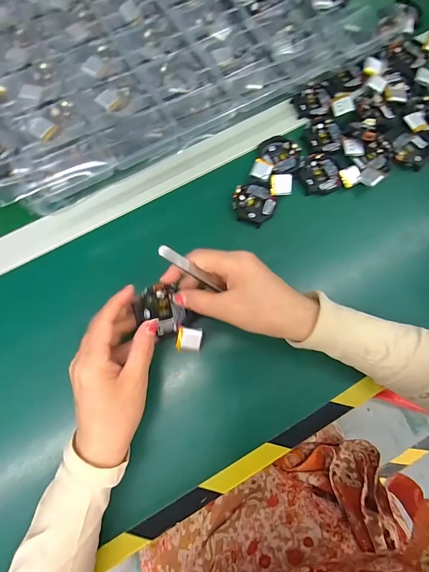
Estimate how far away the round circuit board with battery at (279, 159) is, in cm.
36.4
